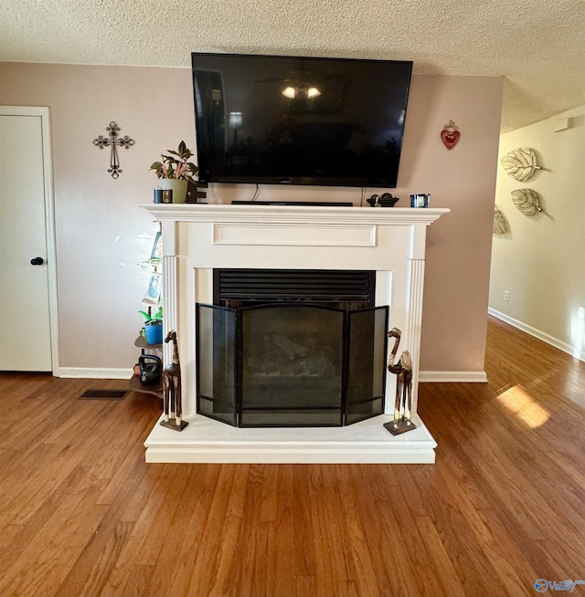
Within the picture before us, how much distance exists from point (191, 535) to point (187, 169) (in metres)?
1.95

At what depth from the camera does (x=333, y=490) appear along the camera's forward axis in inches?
74.5

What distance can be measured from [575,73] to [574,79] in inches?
6.0

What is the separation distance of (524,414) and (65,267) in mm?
3305

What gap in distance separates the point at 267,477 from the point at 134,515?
59cm

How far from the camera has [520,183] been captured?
4.67 m

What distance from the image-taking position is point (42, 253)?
3035mm

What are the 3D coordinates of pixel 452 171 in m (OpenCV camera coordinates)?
(1.13, -0.90, 2.95)

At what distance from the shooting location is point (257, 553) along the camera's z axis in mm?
1521

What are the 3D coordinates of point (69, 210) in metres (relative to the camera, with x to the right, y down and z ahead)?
(-1.59, -0.63, 2.97)

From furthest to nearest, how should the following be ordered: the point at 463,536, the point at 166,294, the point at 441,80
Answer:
the point at 441,80 → the point at 166,294 → the point at 463,536

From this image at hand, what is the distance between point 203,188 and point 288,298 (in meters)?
1.08

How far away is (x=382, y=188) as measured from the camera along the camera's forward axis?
2895 mm

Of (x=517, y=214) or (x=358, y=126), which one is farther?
(x=517, y=214)

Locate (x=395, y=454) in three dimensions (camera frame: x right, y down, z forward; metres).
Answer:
(0.52, 0.79, 2.12)

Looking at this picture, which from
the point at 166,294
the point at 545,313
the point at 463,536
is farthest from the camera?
the point at 545,313

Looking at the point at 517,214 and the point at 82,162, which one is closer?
the point at 82,162

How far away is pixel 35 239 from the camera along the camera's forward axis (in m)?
3.02

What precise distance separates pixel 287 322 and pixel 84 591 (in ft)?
4.59

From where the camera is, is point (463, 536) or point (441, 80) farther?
point (441, 80)

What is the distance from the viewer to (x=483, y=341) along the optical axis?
3.17m

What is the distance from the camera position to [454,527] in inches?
65.9

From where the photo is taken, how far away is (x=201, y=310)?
2.30 meters
